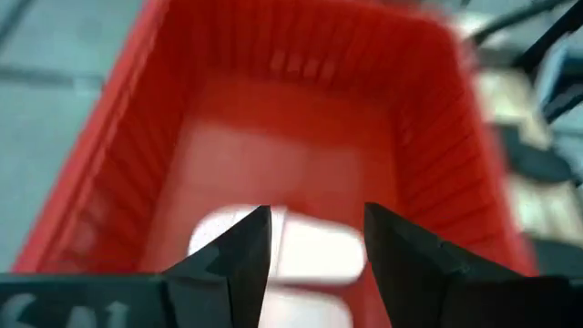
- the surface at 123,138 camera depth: 307 mm
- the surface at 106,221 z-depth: 296 mm
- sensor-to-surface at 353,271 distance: 440 mm
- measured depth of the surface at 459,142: 395 mm
